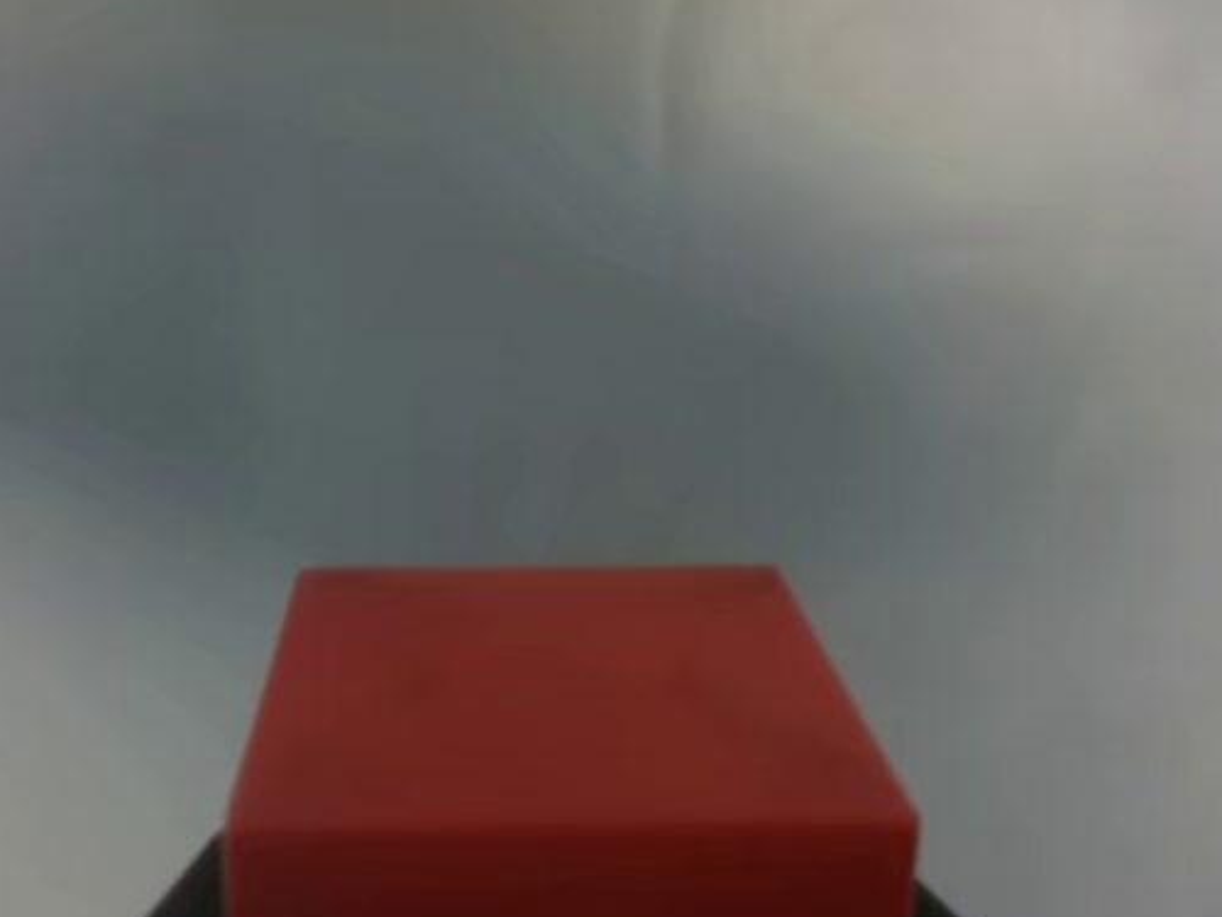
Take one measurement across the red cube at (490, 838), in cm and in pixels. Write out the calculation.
Actual size ≈ 4.3 cm
Edges: (226, 838), (917, 838)
Size in pixels = 917 - 226 = 691 px
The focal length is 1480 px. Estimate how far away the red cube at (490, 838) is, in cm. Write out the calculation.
Distance from the camera = focal length × actual size / size in pixels = 1480 × 4.3 / 691 = 9.2 cm
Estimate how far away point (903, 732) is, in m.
0.188
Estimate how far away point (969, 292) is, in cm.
16.5
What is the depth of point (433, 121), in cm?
16.3
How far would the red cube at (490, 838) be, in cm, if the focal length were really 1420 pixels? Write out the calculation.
Distance from the camera = focal length × actual size / size in pixels = 1420 × 4.3 / 691 = 8.8 cm
